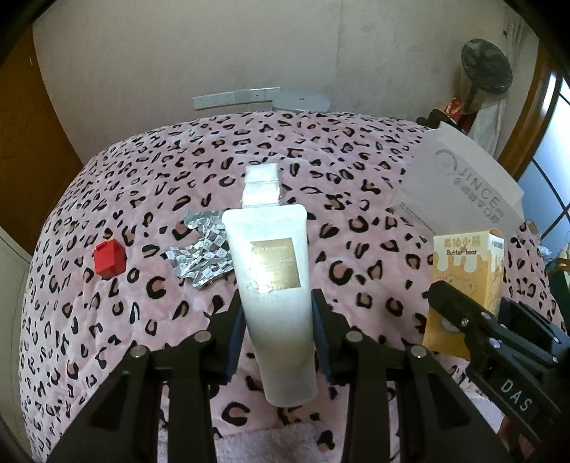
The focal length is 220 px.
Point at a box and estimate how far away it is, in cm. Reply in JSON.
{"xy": [467, 261], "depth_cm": 9.5}
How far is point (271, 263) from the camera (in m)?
0.10
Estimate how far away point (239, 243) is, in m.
0.10
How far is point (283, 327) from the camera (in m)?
0.10
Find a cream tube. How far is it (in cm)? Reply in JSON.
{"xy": [268, 238], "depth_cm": 10.6}
